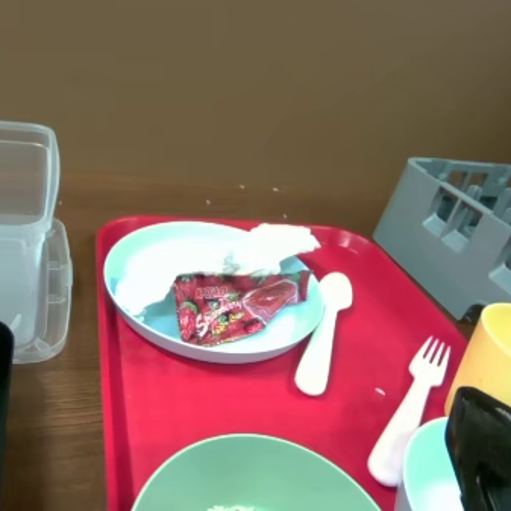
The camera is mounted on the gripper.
The white spoon seen at x=311, y=376 is located 26 cm from the end effector's fingertips.
With the gripper as reference, the white napkin seen at x=250, y=255 sits to the right.
Counting only the direction the gripper points, the white napkin seen at x=250, y=255 is ahead of the jaw tips by 30 cm.
